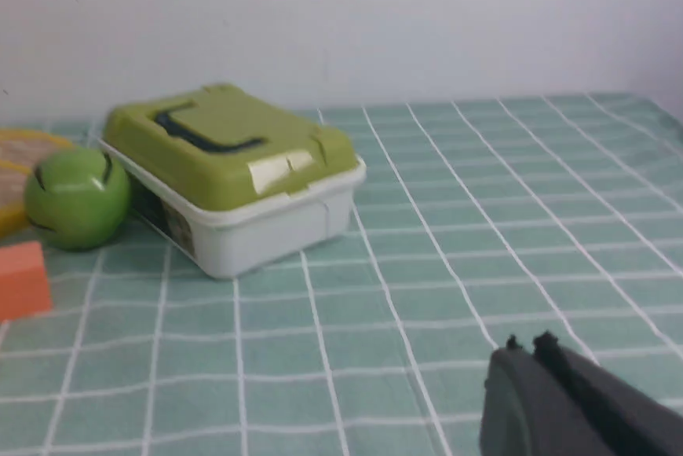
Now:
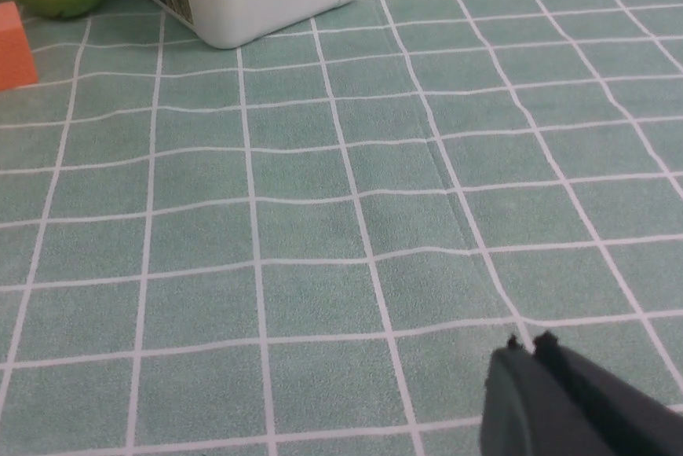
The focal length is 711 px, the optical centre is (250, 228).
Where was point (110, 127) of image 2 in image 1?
[114, 355]
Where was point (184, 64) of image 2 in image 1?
[186, 293]
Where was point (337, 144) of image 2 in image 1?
[324, 372]
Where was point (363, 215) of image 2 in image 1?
[347, 444]
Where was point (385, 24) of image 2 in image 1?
[367, 259]
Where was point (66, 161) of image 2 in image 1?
[71, 388]
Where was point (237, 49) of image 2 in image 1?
[234, 281]
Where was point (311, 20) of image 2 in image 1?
[301, 253]
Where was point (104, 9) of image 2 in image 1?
[116, 240]
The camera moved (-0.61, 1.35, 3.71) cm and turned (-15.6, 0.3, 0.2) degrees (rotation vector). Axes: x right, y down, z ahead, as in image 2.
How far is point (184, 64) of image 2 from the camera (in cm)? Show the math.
Same point in image 1: (186, 293)
Lens distortion: small
With the camera's turn undone = (186, 293) rotated by (15.6, -0.3, -0.2) degrees = (181, 98)
Disparity in y = 98 - 64 = 34 px
Pixels from centre = 98 - 228 = -130 px
Depth = (focal length × move down - pixels from centre × move ahead) / disparity = (711 × 1.35 - (-130) × 3.71) / 34 = (959.85 - (-482.3)) / 34 = 1442.15 / 34 = 42.4 cm
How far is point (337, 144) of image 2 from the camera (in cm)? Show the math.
Same point in image 1: (324, 372)
Lens distortion: small
With the camera's turn undone = (324, 372) rotated by (15.6, -0.3, -0.2) degrees = (319, 176)
Disparity in y = 176 - 144 = 32 px
Pixels from centre = 176 - 228 = -52 px
Depth = (focal length × move down - pixels from centre × move ahead) / disparity = (711 × 1.35 - (-52) × 3.71) / 32 = (959.85 - (-192.92)) / 32 = 1152.77 / 32 = 36.0 cm
